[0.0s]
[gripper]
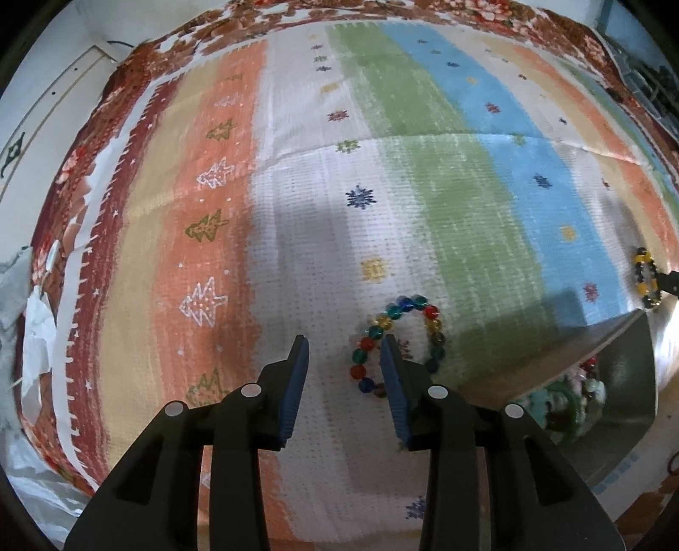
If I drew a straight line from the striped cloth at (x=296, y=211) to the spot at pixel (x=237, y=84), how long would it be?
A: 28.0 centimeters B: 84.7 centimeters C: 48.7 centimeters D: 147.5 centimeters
A
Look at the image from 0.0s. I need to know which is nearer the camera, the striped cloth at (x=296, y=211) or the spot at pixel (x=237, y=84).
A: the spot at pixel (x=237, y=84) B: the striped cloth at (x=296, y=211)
B
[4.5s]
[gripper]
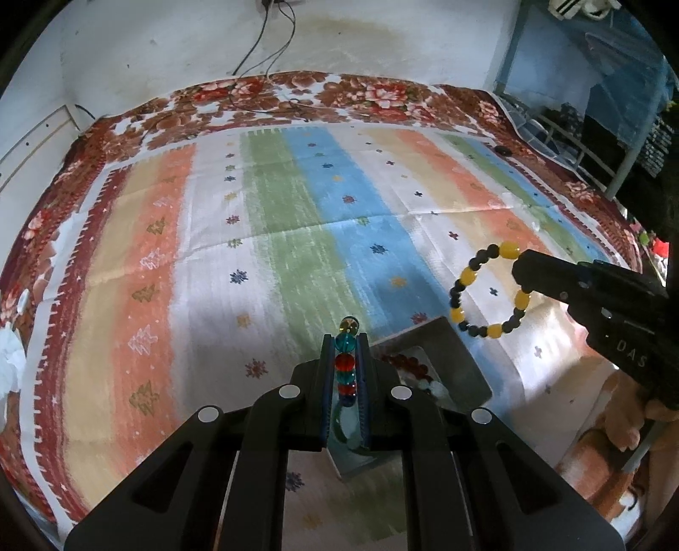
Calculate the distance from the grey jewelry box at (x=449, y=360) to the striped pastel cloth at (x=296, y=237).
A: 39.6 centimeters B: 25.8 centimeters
B
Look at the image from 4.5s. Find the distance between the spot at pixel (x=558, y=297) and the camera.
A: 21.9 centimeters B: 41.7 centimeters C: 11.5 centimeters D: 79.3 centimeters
C
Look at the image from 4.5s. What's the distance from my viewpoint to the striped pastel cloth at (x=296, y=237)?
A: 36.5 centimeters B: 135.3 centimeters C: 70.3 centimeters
A
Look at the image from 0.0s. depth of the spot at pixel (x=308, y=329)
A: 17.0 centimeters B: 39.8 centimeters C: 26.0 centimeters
A
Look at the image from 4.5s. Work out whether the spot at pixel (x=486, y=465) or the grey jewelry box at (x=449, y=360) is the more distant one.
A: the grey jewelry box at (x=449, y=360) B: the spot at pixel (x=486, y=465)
A
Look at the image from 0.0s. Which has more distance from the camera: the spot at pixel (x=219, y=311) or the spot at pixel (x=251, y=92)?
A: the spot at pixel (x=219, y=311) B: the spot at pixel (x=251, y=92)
B
